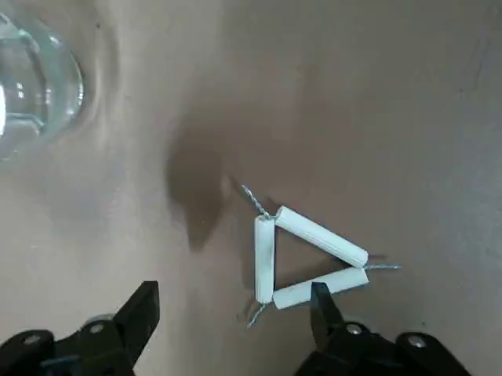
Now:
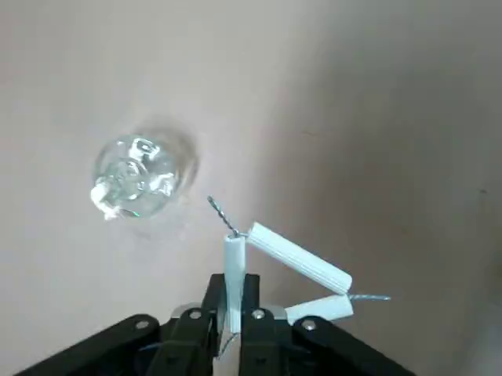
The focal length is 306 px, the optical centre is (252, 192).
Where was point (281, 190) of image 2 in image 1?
[302, 56]
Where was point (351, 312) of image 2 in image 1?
moved
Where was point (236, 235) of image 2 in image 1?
moved
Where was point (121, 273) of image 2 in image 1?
[48, 285]
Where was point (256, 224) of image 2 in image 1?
moved
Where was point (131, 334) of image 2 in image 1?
on the gripper
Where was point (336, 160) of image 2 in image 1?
out of view
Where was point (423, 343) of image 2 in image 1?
out of view
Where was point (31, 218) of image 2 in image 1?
out of view
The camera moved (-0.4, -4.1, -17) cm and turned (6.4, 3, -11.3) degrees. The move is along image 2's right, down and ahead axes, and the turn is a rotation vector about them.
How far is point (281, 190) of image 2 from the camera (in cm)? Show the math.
Match in image 1: (302, 56)
Lens distortion: small
With the camera's turn undone = (302, 56) rotated by (-6.4, -3, 11.3) degrees = (305, 106)
Parallax in y = 106 - 190 = -84 px
Pixels from centre = 106 - 192 = -86 px
Depth = (focal length · move down - pixels from centre · move ahead) / parallax = (306 · (-4.1) - (-86) · (-17)) / (-84) = (-1254.6 - 1462) / (-84) = -2716.6 / (-84) = 32.3 cm
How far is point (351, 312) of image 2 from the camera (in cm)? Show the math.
Match in image 1: it moved, so can't triangulate
Estimated depth ≈ 15.3 cm
